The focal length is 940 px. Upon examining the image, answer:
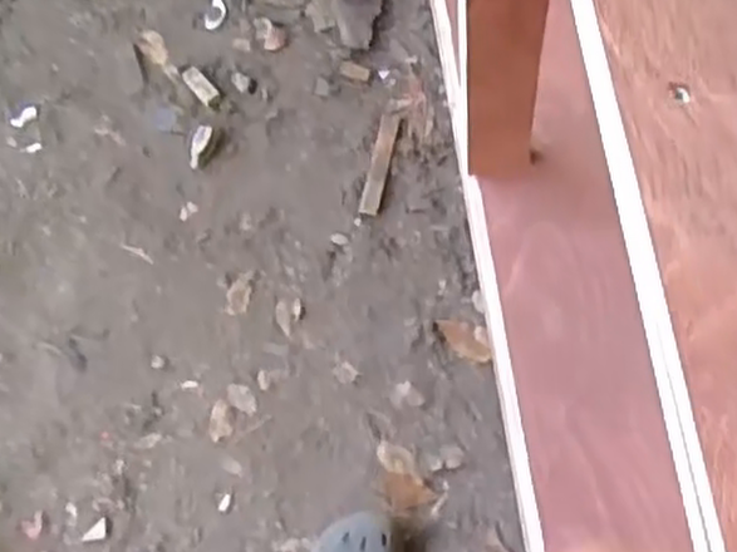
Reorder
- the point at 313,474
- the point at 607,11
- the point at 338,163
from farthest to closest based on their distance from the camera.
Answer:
the point at 338,163 → the point at 313,474 → the point at 607,11

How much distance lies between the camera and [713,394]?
31.8cm

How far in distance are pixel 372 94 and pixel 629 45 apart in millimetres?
1225

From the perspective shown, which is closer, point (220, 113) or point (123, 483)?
point (123, 483)

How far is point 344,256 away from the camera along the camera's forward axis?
148.0 centimetres

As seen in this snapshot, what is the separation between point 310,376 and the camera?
1.406m

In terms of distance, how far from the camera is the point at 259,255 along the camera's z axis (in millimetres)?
1491

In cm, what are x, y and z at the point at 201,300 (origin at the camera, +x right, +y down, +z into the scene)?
(-25.9, 3.8, 147.6)

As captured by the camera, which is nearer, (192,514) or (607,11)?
(607,11)

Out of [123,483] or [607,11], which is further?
[123,483]

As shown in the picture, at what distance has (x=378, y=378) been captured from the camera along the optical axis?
1.398 meters

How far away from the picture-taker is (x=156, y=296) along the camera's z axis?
1477 mm

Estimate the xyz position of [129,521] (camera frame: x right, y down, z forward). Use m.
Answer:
(-0.343, 0.354, 1.373)

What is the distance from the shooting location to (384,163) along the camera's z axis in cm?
152.5

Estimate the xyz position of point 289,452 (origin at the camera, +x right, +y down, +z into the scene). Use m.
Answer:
(-0.116, 0.259, 1.388)

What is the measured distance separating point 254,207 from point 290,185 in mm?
69

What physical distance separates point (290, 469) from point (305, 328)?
213 mm

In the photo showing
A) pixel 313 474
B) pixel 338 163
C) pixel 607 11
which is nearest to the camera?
pixel 607 11

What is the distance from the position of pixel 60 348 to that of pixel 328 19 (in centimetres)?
69.7

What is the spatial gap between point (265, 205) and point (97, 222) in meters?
0.267

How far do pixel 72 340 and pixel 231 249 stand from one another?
0.914ft

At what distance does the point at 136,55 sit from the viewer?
5.231 ft

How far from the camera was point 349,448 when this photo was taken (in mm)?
1365
